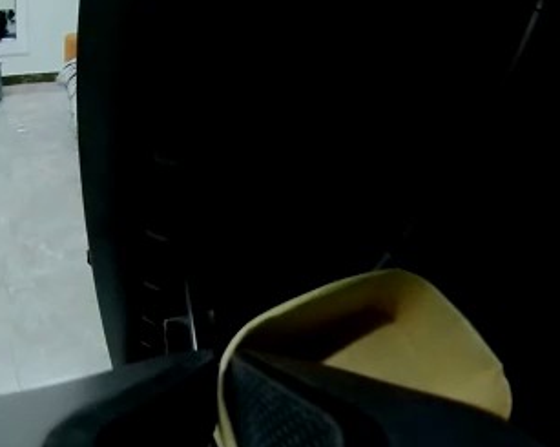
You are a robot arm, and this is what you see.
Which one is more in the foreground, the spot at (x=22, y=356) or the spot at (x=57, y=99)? spot at (x=22, y=356)
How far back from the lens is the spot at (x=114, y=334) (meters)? 0.297
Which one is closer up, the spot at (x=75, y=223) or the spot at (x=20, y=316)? spot at (x=20, y=316)
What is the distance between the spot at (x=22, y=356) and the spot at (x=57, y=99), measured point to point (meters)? 1.938
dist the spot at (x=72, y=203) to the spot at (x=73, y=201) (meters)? 0.012
